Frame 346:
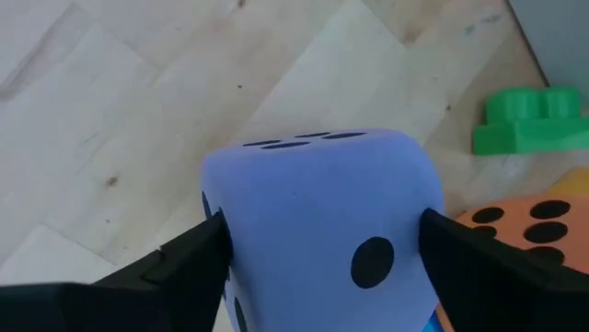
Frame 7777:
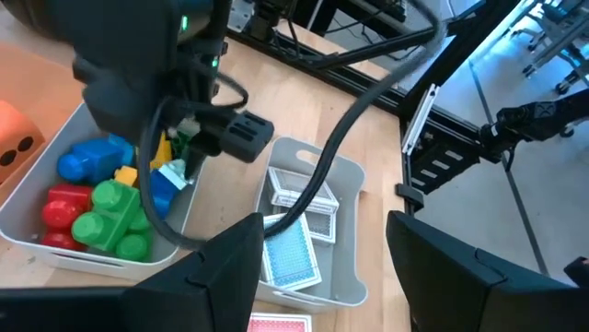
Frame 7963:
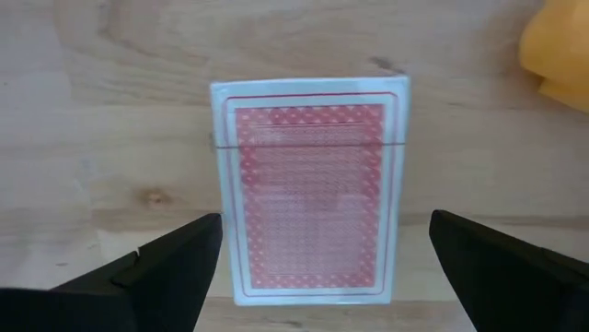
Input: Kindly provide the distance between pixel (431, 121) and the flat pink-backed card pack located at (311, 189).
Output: 56 mm
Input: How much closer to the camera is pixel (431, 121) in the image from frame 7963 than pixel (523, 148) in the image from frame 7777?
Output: 2724 mm
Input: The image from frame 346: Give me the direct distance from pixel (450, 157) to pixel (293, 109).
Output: 100 mm
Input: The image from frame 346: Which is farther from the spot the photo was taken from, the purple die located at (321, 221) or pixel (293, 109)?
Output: pixel (293, 109)
